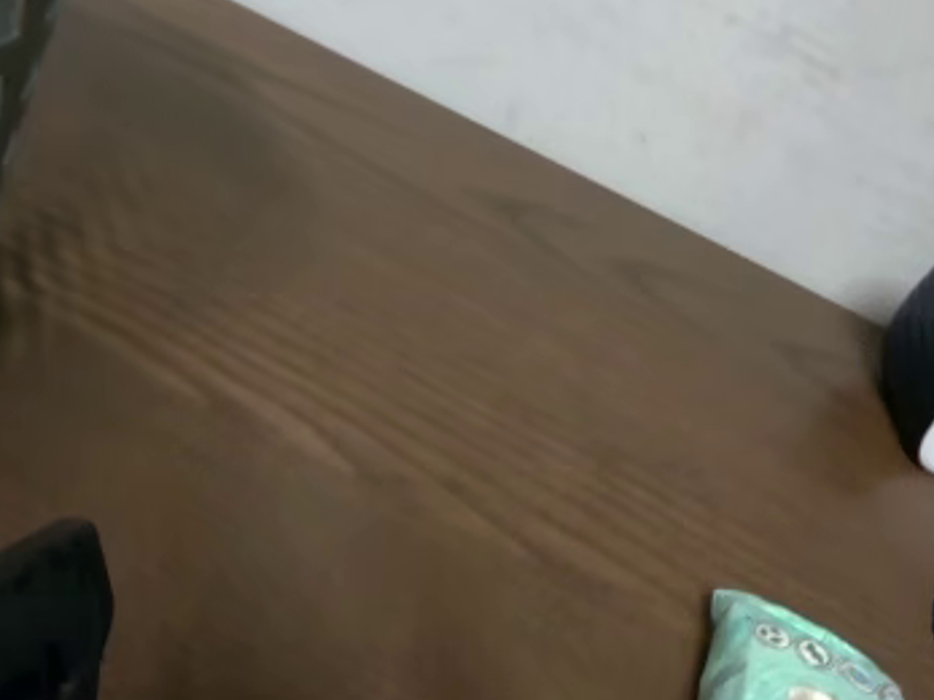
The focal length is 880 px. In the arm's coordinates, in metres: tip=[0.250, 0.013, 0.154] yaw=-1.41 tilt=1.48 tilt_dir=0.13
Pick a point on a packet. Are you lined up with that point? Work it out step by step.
Packet: pixel (795, 690)
Going straight down, the gripper lands: below the image
Gap right in the image ≈ 0.162 m
Gap up in the image ≈ 0.106 m
Image right, in the arm's axes = (cos(yaw), sin(yaw)) = (cos(-1.41), sin(-1.41)) = (0.160, -0.987)
Image up, in the arm's axes = (-sin(yaw), cos(yaw)) = (0.987, 0.160)
Move = gap right * image right + gap up * image up = 0.162 * (0.160, -0.987) + 0.106 * (0.987, 0.160) = (0.131, -0.143) m
Target = tip + move = (0.250, 0.013) + (0.131, -0.143) = (0.381, -0.130) m
Length of the move = sqrt(0.131^2 + (-0.143)^2) = 0.194 m
Lined up (within 0.02 m)? 0.194 >= 0.02, so no
